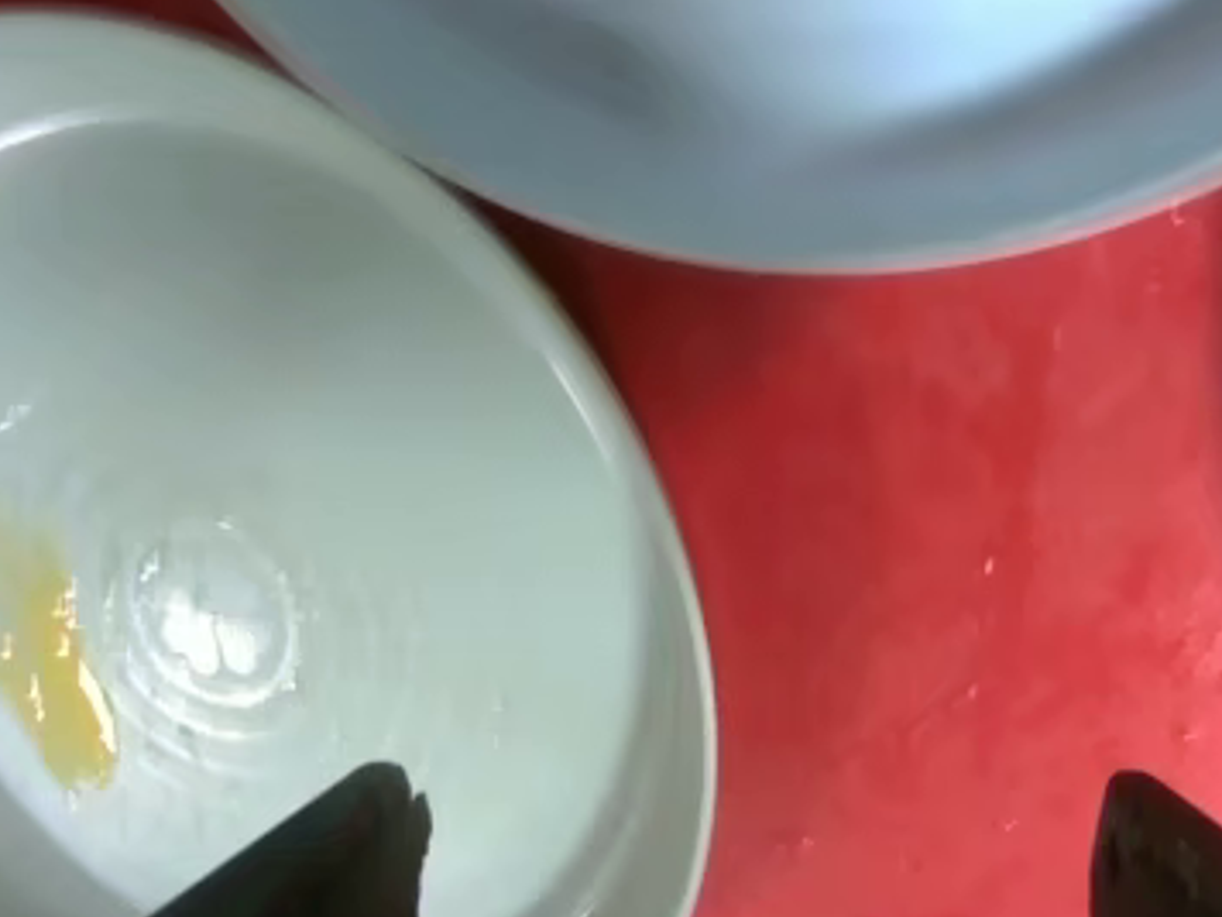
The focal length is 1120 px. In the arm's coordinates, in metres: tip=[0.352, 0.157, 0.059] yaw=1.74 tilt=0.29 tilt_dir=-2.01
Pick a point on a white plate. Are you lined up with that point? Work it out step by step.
White plate: pixel (108, 348)
Going straight down, the gripper lands at: (862, 541)
Gap right in the picture ≈ -0.123 m
Gap up in the picture ≈ 0.021 m
Picture right, in the arm's axes = (cos(yaw), sin(yaw)) = (cos(1.74), sin(1.74)) = (-0.168, 0.986)
Picture up, in the arm's axes = (-sin(yaw), cos(yaw)) = (-0.986, -0.168)
Move = gap right × picture right + gap up × picture up = -0.123 × (-0.168, 0.986) + 0.021 × (-0.986, -0.168) = (0.000, -0.125) m
Goal = tip + move = (0.352, 0.157) + (0.000, -0.125) = (0.352, 0.032) m
Distance to move = √(0.000² + (-0.125)²) = 0.125 m
Lined up (within 0.02 m)? 0.125 ≥ 0.02, so no
